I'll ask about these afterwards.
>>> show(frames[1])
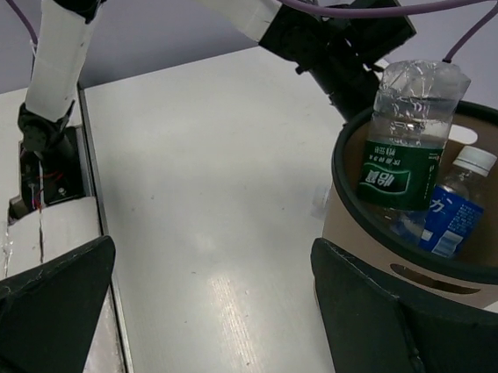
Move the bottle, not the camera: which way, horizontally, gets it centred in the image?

left

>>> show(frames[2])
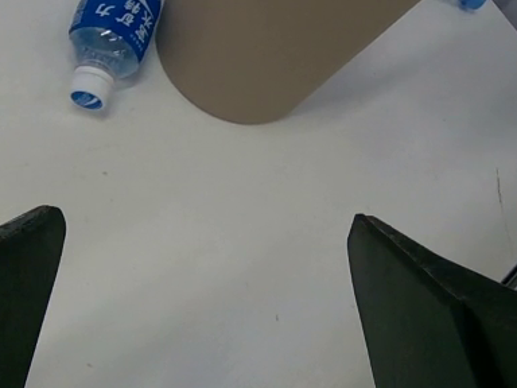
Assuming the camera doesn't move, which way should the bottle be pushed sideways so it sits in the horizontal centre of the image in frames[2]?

right

